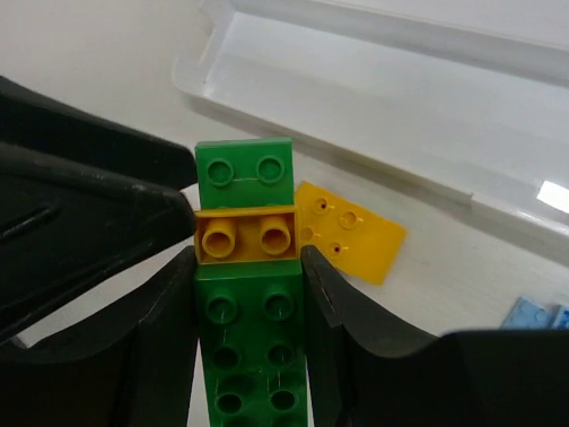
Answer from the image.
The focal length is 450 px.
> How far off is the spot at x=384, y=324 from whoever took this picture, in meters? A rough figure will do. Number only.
0.08
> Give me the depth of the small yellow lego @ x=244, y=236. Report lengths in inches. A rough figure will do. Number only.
5
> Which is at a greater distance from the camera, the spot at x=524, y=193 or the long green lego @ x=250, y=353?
spot at x=524, y=193
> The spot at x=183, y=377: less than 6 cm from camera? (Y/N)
N.
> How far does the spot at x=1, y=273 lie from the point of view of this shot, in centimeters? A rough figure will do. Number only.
12
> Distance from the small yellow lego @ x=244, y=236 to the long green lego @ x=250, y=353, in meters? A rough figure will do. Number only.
0.03
